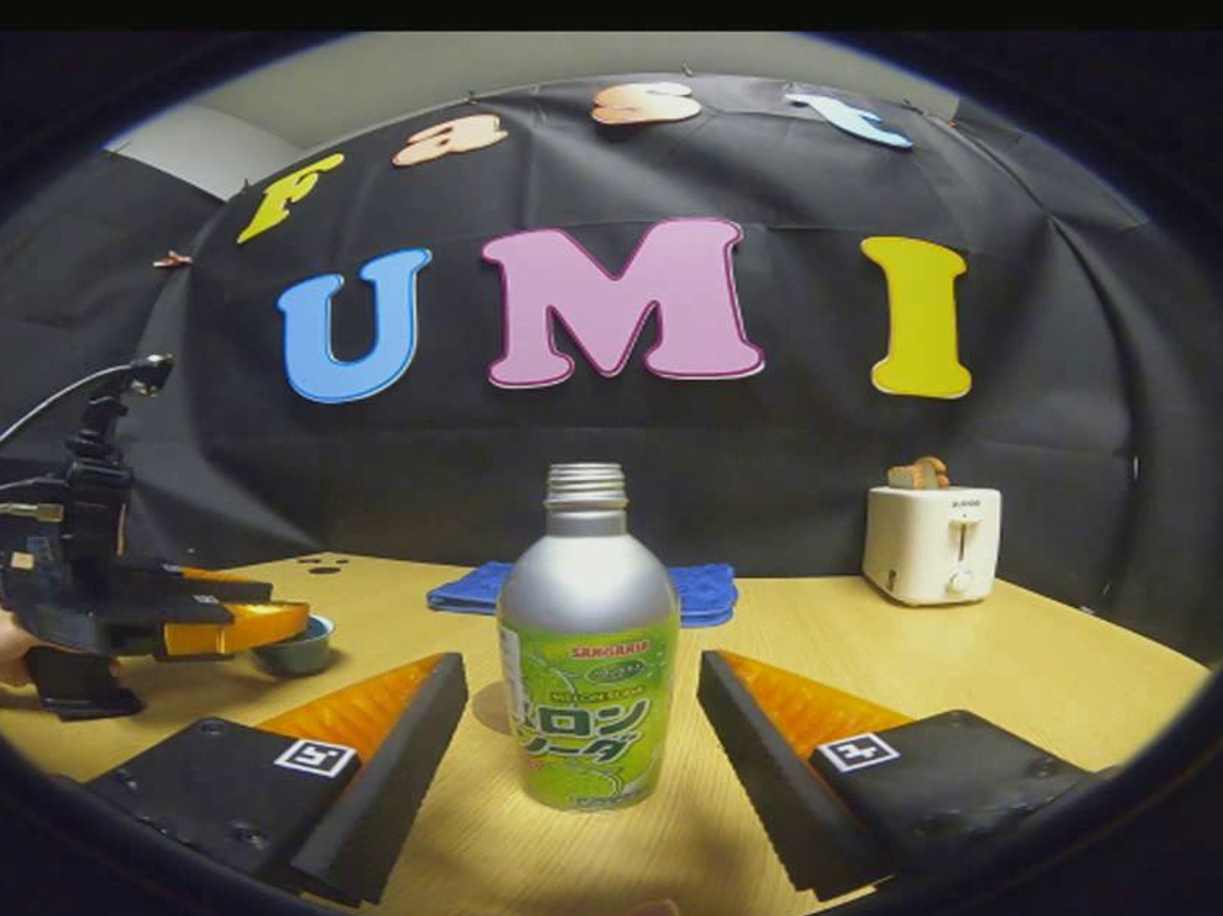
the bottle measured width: 6.6 centimeters
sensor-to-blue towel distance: 50.3 centimeters
